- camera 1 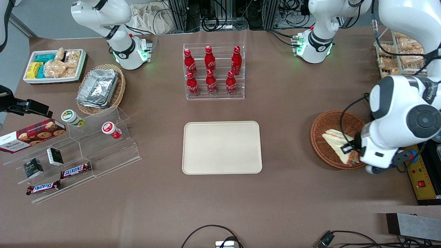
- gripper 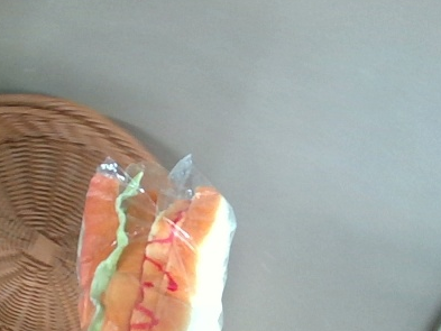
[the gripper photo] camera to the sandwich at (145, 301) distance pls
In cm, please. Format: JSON {"value_cm": 11.7}
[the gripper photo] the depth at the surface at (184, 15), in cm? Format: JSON {"value_cm": 38.7}
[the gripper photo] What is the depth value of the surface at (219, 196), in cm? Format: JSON {"value_cm": 16.3}
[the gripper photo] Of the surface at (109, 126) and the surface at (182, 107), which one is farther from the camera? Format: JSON {"value": "surface at (182, 107)"}
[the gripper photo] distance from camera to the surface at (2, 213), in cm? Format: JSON {"value_cm": 40.4}
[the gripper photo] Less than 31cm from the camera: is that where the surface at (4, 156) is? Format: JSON {"value": false}
